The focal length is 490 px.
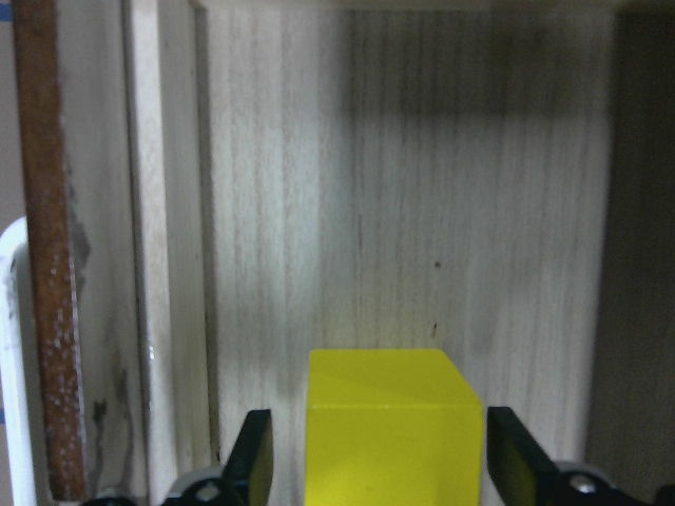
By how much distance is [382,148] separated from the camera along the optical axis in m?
0.173

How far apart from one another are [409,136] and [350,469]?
110mm

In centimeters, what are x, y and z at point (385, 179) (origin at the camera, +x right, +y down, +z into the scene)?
(1.6, -2.7, 17.4)

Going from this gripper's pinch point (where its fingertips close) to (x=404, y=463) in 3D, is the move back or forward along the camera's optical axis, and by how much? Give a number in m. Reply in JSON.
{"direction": "back", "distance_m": 0.027}

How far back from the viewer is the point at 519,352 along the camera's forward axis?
18.4 cm

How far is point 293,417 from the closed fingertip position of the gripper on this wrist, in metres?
0.038

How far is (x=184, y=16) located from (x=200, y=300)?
0.091 metres

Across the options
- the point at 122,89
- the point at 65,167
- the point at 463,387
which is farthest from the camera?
the point at 463,387

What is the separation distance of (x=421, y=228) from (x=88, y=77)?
11.3 cm

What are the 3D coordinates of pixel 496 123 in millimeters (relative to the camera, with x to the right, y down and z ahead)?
(55, -46, 173)

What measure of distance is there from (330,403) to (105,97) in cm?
9.6

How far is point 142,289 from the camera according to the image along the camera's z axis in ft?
0.439

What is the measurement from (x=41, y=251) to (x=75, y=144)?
0.024 metres

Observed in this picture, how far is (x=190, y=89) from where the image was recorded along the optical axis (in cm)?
15.6

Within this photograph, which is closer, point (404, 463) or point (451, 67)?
point (404, 463)

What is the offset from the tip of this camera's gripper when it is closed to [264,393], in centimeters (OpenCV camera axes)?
(-4.1, -0.6, 2.1)

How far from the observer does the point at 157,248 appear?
134 millimetres

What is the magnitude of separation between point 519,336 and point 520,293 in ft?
0.054

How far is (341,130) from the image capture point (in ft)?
0.561

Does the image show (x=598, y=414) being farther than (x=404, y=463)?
Yes

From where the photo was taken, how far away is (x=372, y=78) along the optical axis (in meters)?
0.169

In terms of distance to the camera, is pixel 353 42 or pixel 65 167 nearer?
pixel 65 167

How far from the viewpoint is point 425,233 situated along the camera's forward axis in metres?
0.177

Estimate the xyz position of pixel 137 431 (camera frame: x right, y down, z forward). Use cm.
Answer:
(-5.6, 4.9, 13.5)

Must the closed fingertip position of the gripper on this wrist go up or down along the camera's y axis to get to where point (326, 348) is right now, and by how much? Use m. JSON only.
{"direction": "up", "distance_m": 0.023}

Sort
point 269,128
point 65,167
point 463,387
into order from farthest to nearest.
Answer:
point 269,128 → point 463,387 → point 65,167

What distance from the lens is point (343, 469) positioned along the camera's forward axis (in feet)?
0.439
